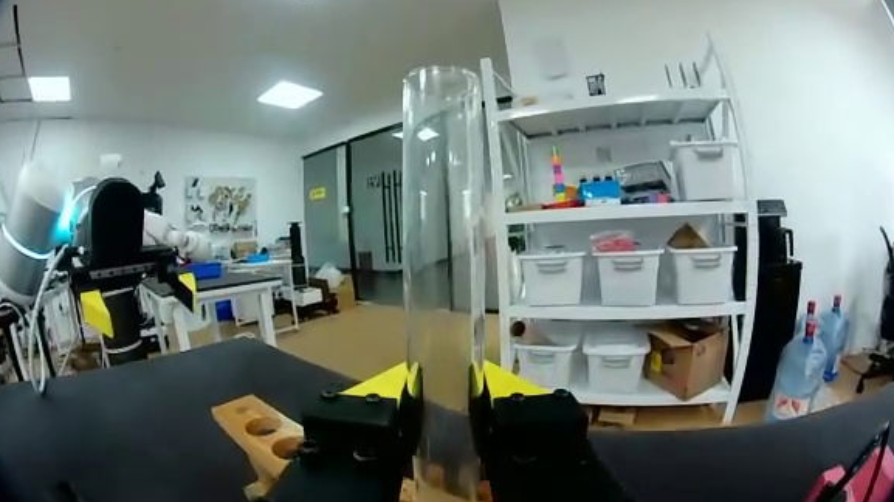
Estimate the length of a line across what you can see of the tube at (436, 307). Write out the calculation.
True size ≈ 2.4 cm
Edge pixels: (406, 307), (484, 307)
Size in pixels = 484 - 406 = 78 px
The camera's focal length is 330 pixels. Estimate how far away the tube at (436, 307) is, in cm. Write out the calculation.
Depth = focal length * true size / size in pixels = 330 * 2.4 / 78 = 10.2 cm
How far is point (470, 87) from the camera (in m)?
0.101
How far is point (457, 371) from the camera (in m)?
0.094
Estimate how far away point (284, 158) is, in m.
4.846
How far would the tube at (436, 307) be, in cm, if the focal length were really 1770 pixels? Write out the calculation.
Depth = focal length * true size / size in pixels = 1770 * 2.4 / 78 = 54.5 cm
